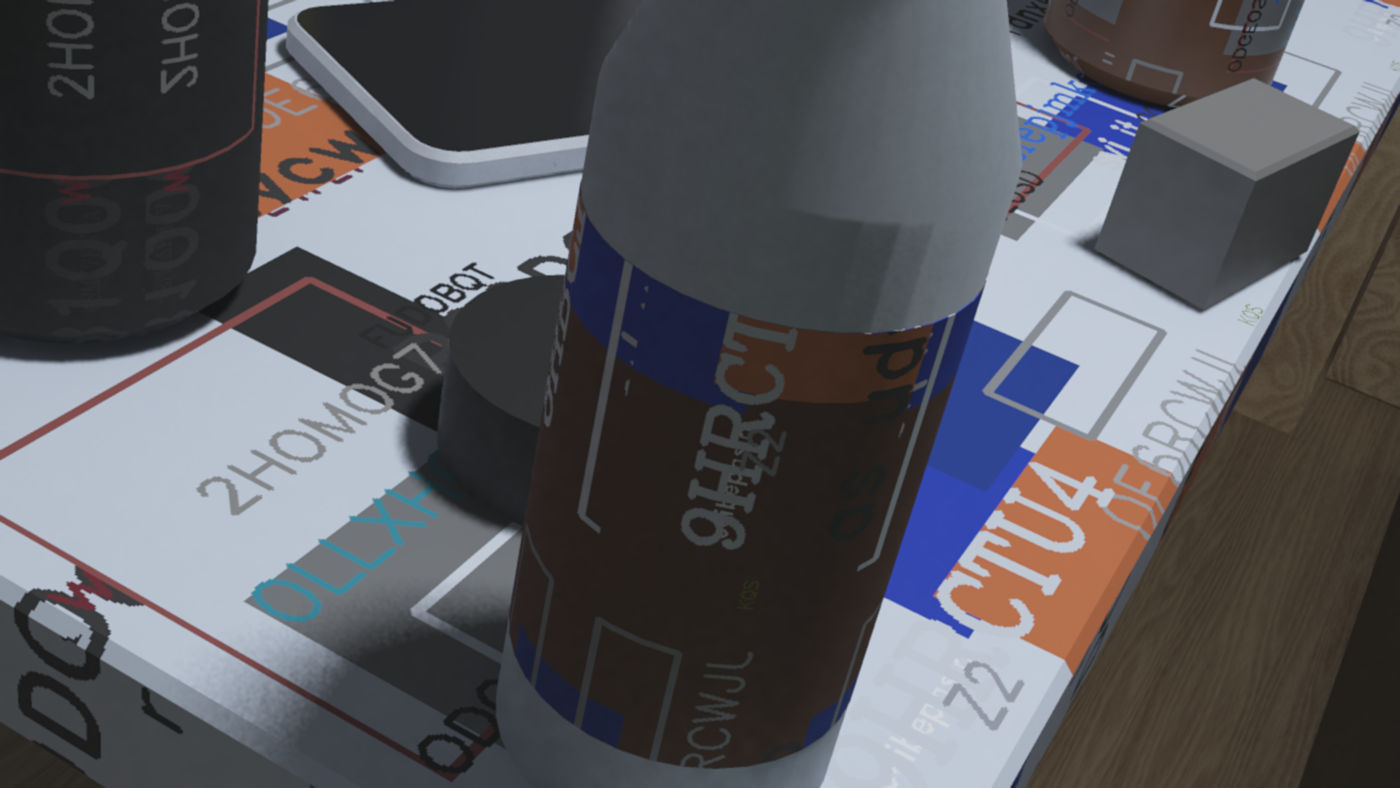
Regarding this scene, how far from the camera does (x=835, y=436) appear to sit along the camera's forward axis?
0.184m

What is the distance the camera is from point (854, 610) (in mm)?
205

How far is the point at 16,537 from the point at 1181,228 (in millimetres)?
236

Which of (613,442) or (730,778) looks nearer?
(613,442)

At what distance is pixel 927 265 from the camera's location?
6.89 inches

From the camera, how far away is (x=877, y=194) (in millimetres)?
168

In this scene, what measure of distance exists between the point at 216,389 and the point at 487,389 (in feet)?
0.164

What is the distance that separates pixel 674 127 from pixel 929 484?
13.8cm

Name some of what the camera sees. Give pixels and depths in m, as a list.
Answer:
- block [1224, 191]: 0.352 m

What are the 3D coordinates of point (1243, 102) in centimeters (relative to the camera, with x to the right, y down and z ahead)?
(11.9, -6.4, 37.8)

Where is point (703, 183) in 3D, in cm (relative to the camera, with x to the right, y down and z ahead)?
(0.0, -2.1, 17.0)

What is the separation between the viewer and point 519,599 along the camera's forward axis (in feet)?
0.715

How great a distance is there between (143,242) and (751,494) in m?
0.130

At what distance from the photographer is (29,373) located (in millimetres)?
274

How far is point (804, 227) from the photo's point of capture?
0.169 metres

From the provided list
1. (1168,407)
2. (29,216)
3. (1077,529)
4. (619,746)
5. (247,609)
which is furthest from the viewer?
(1168,407)

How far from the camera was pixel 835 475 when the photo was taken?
0.615ft

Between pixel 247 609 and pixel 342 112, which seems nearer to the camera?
pixel 247 609
